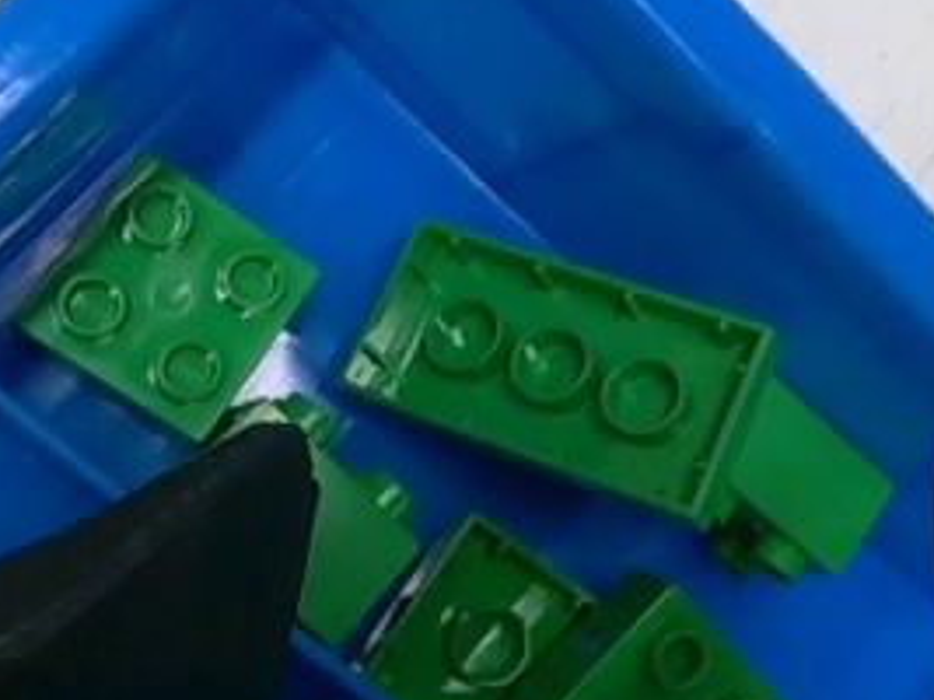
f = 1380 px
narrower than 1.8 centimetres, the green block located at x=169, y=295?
No.
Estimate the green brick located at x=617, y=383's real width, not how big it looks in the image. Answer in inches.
1.2 inches.
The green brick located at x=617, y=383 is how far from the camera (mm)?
210 millimetres.
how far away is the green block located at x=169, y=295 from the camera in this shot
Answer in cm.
19.7 centimetres.
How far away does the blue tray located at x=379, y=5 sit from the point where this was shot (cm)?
21.1 centimetres.
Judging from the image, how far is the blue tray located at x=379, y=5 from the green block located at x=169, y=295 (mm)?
54 millimetres.
